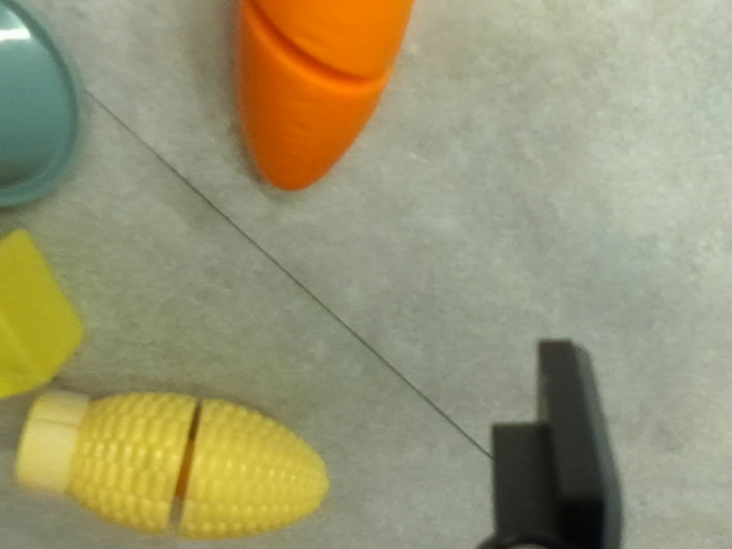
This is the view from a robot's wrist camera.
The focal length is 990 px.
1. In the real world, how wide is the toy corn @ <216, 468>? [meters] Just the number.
0.035
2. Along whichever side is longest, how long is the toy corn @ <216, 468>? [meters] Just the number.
0.077
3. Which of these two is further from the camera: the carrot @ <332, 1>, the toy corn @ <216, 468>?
toy corn
